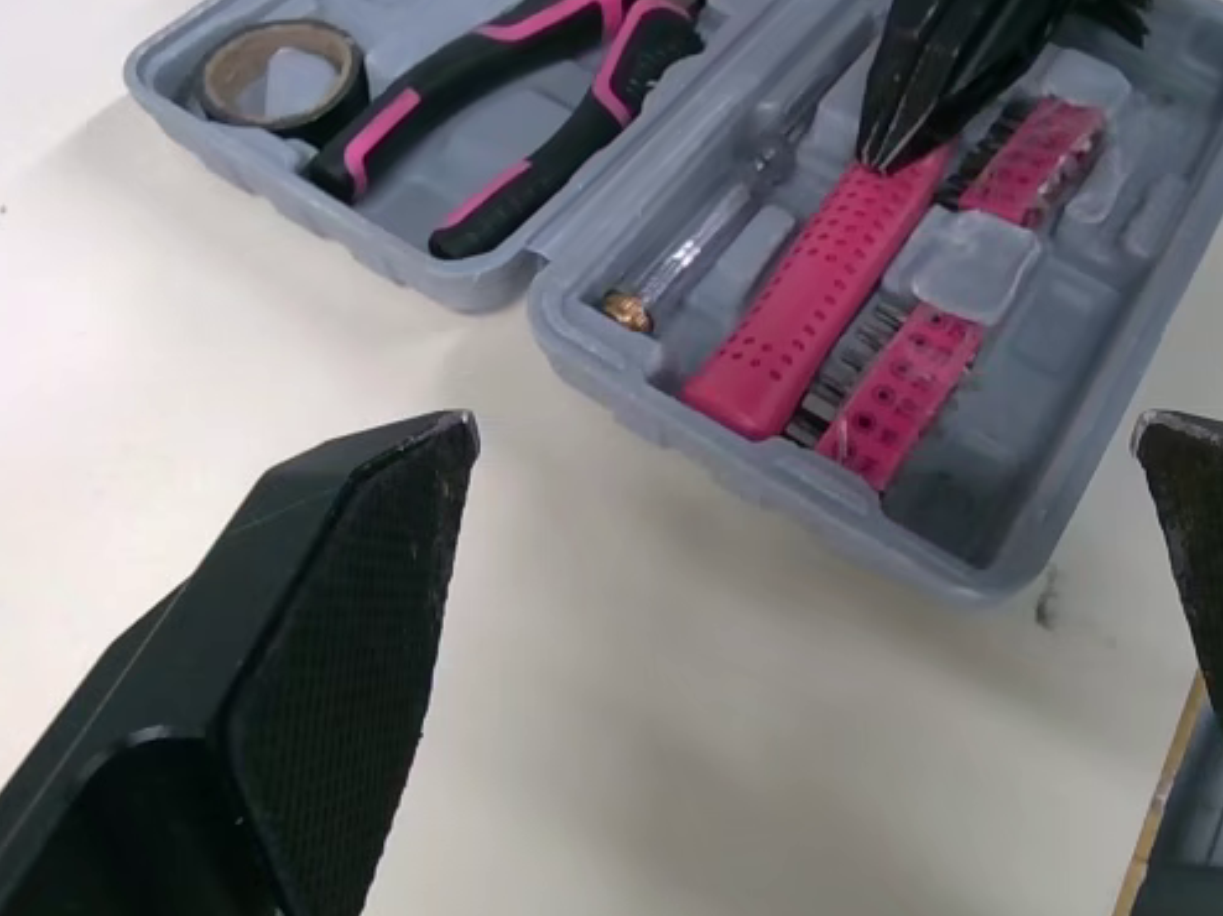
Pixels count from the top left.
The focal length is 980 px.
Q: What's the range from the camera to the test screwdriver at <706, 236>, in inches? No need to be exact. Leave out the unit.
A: 9
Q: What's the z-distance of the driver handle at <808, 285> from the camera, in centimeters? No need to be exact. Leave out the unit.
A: 22
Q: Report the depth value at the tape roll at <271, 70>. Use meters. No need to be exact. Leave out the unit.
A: 0.26
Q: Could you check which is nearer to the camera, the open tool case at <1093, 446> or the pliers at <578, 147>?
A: open tool case
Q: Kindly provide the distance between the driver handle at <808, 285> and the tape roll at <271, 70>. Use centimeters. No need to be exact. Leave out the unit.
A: 16
